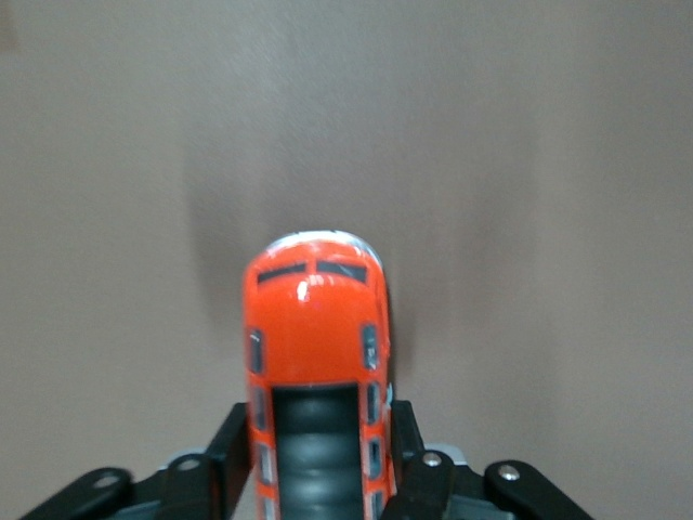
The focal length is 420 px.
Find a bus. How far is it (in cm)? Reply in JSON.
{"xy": [316, 325], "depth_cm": 13.4}
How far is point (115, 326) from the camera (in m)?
0.173
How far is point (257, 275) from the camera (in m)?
0.144
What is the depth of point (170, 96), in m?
0.165
